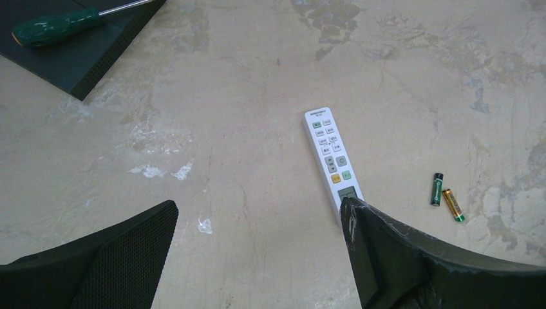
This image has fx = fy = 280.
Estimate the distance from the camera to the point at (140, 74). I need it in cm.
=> approx. 35.0 centimetres
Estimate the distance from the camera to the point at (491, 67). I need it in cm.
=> approx. 41.8 centimetres
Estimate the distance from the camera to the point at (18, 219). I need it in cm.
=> approx. 29.7 centimetres
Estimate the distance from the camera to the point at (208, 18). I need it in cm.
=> approx. 38.0 centimetres
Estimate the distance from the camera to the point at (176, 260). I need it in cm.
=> approx. 30.7 centimetres
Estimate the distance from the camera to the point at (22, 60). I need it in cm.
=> approx. 31.3 centimetres
